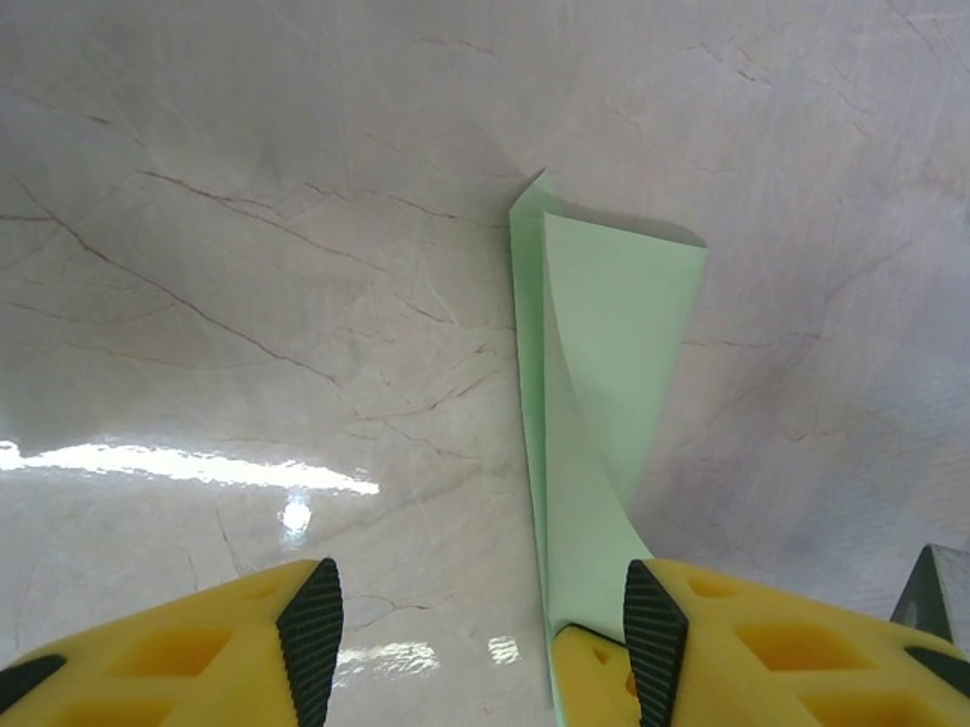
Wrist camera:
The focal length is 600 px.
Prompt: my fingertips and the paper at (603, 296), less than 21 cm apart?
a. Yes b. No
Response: a

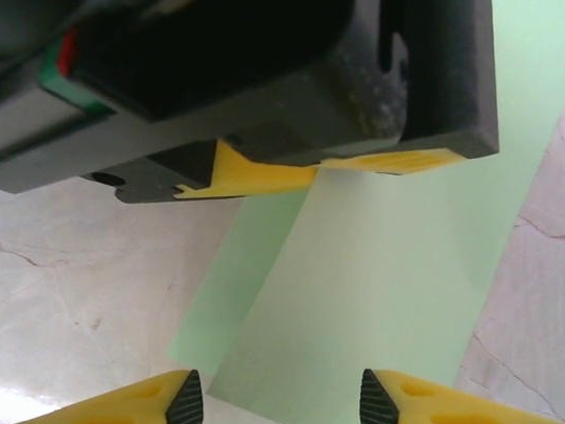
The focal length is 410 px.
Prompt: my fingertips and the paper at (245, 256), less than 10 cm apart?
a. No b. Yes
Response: b

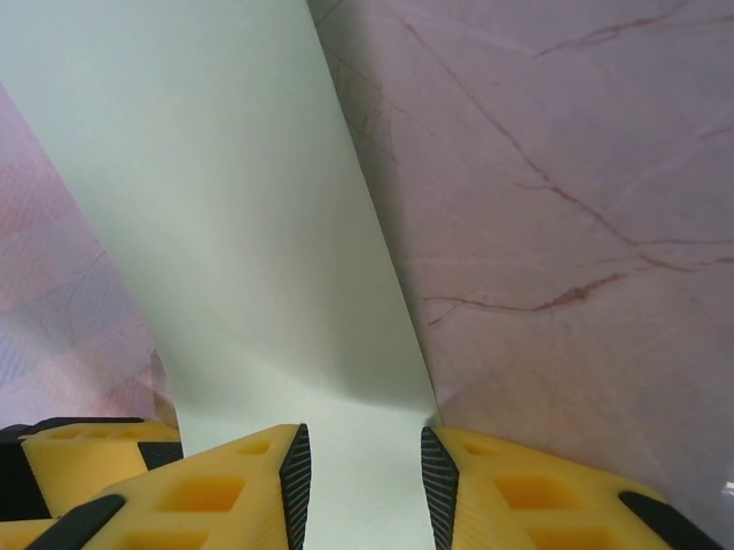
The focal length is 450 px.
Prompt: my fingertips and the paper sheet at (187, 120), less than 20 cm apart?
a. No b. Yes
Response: b

